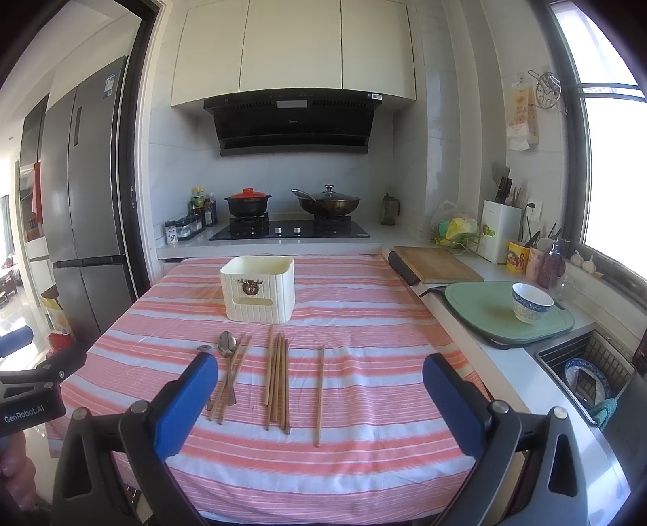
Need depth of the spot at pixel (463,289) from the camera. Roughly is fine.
57 cm.
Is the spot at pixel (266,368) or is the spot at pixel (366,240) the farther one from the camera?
The spot at pixel (366,240).
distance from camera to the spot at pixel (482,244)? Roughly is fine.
90 cm.
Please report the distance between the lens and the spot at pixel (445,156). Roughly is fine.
96 cm.
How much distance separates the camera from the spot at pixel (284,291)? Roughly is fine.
55 cm.
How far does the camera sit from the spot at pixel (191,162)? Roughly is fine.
126 cm.
